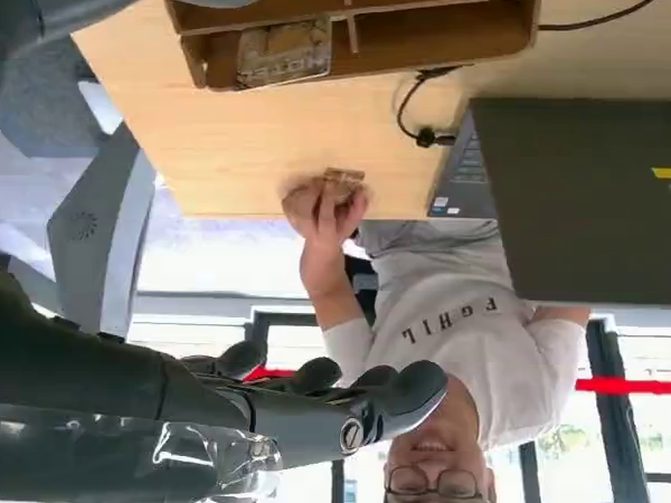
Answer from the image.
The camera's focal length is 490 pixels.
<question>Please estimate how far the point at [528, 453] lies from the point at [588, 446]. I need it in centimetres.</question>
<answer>The 3D distance between the point at [528, 453] and the point at [588, 446] comes to 40.2 centimetres.</answer>
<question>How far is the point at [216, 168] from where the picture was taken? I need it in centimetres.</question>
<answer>The point at [216, 168] appears at a camera distance of 65.0 centimetres.</answer>
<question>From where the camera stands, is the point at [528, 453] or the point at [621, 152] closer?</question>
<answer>In the depth comparison of the point at [528, 453] and the point at [621, 152], the closer one is the point at [621, 152].</answer>
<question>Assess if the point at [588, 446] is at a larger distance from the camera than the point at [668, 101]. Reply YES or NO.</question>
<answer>YES</answer>
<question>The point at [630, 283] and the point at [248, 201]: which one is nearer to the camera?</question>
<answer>Between the point at [630, 283] and the point at [248, 201], the one more in the foreground is the point at [630, 283].</answer>
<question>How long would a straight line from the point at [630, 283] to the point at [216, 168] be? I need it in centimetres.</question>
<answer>The vector from the point at [630, 283] to the point at [216, 168] has a length of 49.5 centimetres.</answer>
